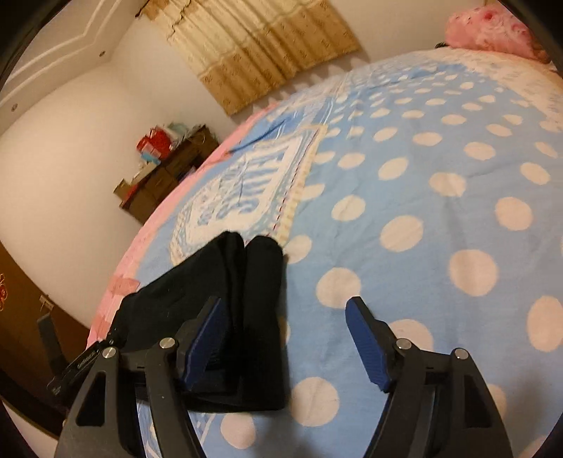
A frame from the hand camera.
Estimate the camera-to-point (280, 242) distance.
19.7 centimeters
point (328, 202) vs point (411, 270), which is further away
point (328, 202)
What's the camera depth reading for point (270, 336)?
12.6 centimeters
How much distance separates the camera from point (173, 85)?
173.9 centimeters
